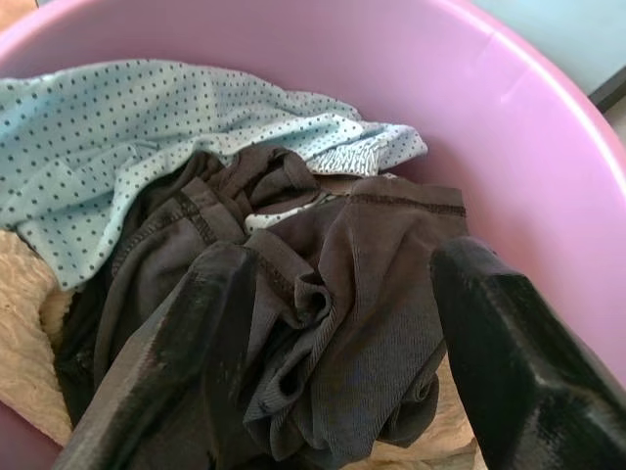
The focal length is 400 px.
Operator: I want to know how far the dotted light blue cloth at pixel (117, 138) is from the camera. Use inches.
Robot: 7.9 in
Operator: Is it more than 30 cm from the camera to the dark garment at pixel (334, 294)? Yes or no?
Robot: No
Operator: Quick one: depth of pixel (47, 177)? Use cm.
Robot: 17.1 cm
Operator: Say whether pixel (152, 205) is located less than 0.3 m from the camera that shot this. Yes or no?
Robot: Yes
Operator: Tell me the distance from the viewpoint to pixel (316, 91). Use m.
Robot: 0.266 m
